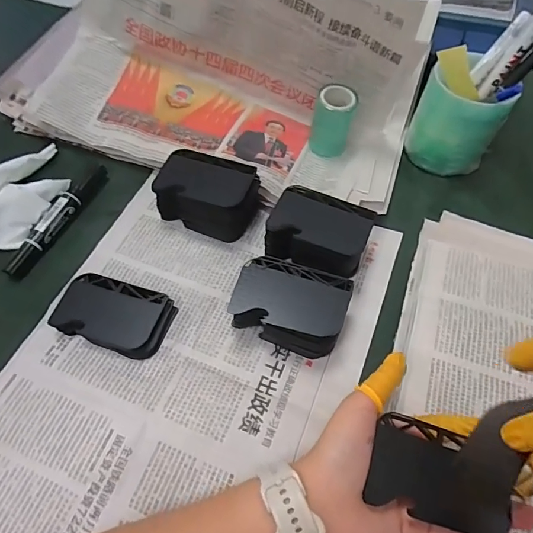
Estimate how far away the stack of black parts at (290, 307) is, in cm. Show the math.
Endpoints: (233, 290), (344, 323)
True size ≈ 9.6 cm
Size in the image = √((344 − 233)² + (323 − 290)²) = 116 px
Focal length ≈ 420 px
Depth = focal length × true size ÷ size in the image = 420 × 9.6 ÷ 116 = 34.8 cm
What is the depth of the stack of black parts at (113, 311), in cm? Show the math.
Endpoints: (62, 295), (166, 334)
True size ≈ 9.4 cm
Size in the image = √((166 − 62)² + (334 − 295)²) = 111 px
Depth = focal length × true size ÷ size in the image = 420 × 9.4 ÷ 111 = 35.6 cm
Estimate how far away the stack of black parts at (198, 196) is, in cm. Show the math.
Endpoints: (153, 180), (257, 209)
True size ≈ 10.6 cm
Size in the image = √((257 − 153)² + (209 − 180)²) = 108 px
Depth = focal length × true size ÷ size in the image = 420 × 10.6 ÷ 108 = 41.2 cm
